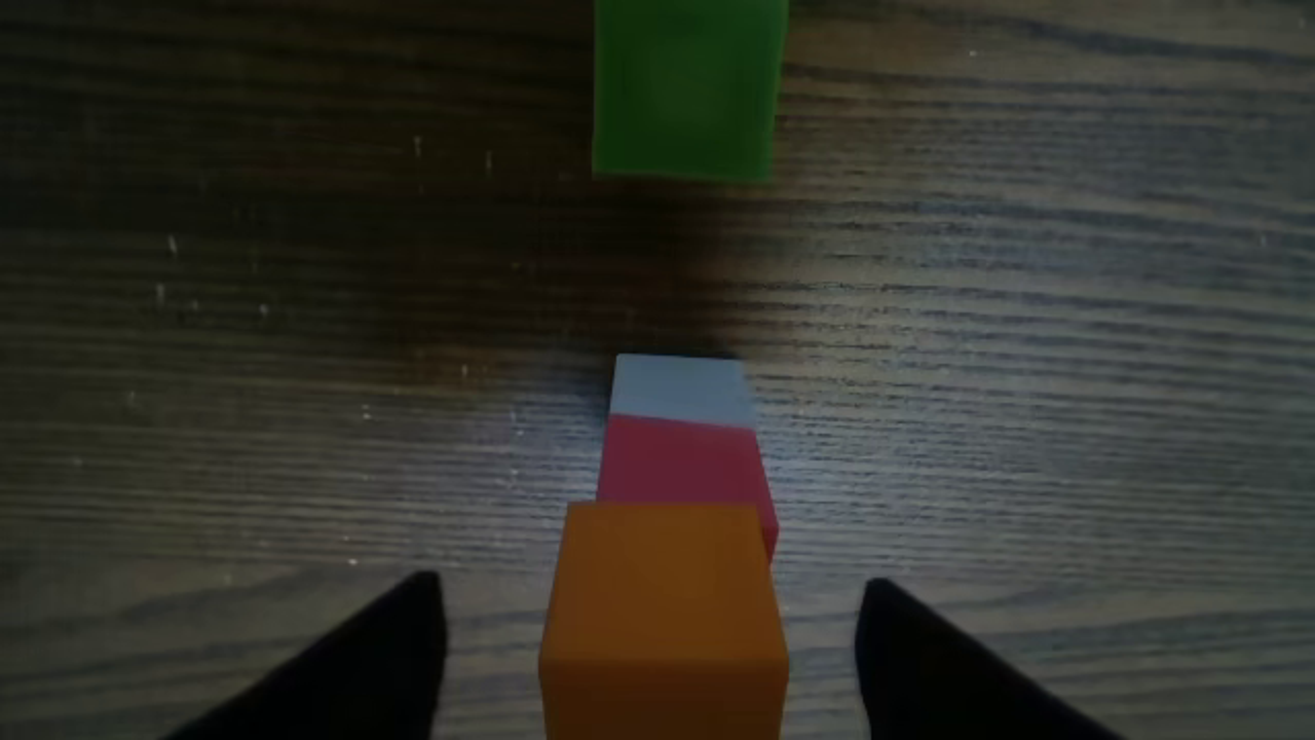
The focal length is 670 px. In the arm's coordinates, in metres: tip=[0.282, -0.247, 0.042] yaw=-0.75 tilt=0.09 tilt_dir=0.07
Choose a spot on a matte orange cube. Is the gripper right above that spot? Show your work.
Matte orange cube: at (664, 660)
Going straight down, the gripper lands at: (644, 439)
Offset right in the picture: about 0.003 m
Offset up in the picture: about 0.016 m (as if seen from straight overhead; perspective puts the point's pixel below the landing spot)
Picture right, in the arm's axes = (cos(yaw), sin(yaw)) = (cos(-0.75), sin(-0.75)) = (0.732, -0.682)
Picture up, in the arm's axes = (-sin(yaw), cos(yaw)) = (0.682, 0.732)
Move = offset right * picture right + offset up * picture up = 0.003 * (0.732, -0.682) + 0.016 * (0.682, 0.732) = (0.013, 0.010) m
New position = tip + move = (0.282, -0.247) + (0.013, 0.010) = (0.295, -0.237) m
Distance to move = sqrt(0.013^2 + 0.010^2) = 0.016 m
Lined up (within 0.02 m)? 0.016 < 0.02, so yes
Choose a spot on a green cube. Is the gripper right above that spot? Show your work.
Green cube: at (687, 62)
Going straight down, the gripper lands at: (644, 439)
Offset right in the picture: about 0.007 m
Offset up in the picture: about 0.073 m
Picture right, in the arm's axes = (cos(yaw), sin(yaw)) = (cos(-0.75), sin(-0.75)) = (0.732, -0.682)
Picture up, in the arm's axes = (-sin(yaw), cos(yaw)) = (0.682, 0.732)
Move = offset right * picture right + offset up * picture up = 0.007 * (0.732, -0.682) + 0.073 * (0.682, 0.732) = (0.055, 0.049) m
New position = tip + move = (0.282, -0.247) + (0.055, 0.049) = (0.337, -0.198) m
Distance to move = sqrt(0.055^2 + 0.049^2) = 0.074 m
Lined up (within 0.02 m)? 0.074 >= 0.02, so no
